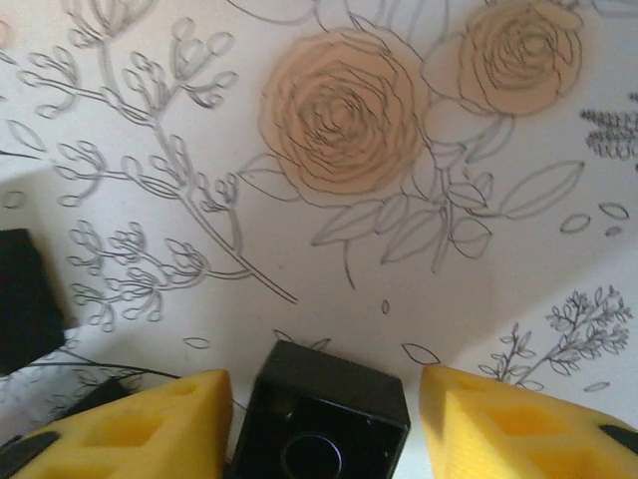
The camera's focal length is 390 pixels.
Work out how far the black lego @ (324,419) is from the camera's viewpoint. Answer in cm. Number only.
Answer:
7.8
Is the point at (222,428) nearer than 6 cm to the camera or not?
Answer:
No
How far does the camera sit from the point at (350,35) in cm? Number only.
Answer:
8.9
